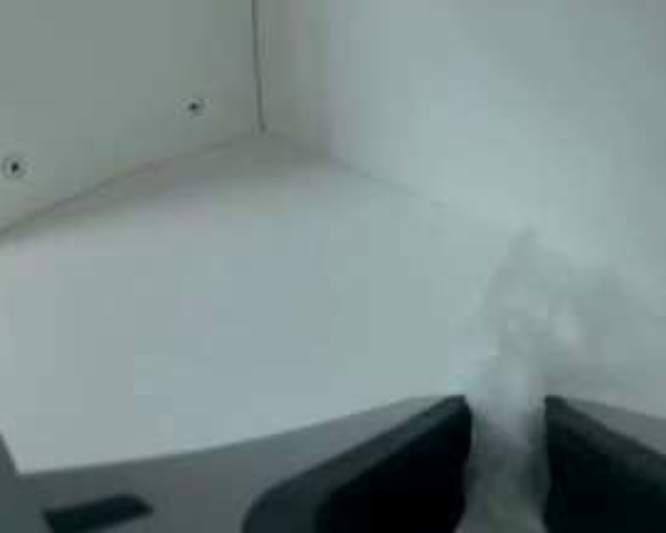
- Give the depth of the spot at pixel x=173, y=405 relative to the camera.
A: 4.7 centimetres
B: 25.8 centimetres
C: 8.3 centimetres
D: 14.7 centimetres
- D
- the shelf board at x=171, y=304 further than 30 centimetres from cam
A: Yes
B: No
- B
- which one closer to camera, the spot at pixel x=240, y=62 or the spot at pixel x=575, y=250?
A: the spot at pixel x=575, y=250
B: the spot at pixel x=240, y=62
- A
